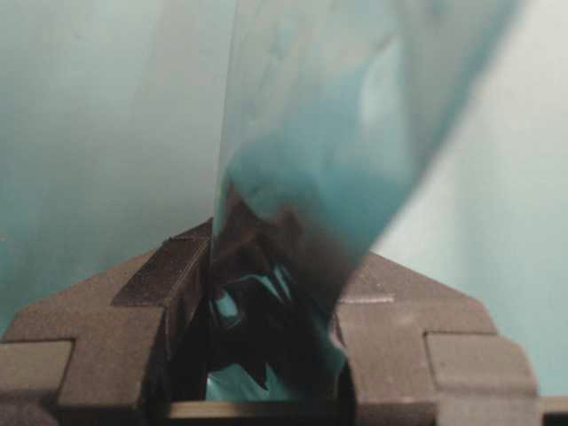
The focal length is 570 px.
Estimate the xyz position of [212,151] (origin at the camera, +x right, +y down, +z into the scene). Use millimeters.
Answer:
(-21, -21, 197)

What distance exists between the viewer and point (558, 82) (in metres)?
0.24

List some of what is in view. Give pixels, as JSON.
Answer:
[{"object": "foil", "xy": [337, 116]}]

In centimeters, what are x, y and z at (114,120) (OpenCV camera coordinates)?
(-5.6, -3.2, 19.7)

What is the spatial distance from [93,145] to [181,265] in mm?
87

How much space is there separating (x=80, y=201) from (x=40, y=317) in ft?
0.28

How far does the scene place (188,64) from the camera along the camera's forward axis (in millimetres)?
214

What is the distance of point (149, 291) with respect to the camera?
4.33 inches

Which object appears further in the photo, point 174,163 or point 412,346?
point 174,163

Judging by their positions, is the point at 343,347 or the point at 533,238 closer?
the point at 343,347

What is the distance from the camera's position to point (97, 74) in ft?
0.67

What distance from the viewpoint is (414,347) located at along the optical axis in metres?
0.10

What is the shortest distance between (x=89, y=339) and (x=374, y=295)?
0.173 ft

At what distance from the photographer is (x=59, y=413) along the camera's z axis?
0.08m

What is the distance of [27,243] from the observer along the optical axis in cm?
17.2

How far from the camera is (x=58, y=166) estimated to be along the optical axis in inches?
7.32

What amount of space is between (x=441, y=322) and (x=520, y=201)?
125 millimetres
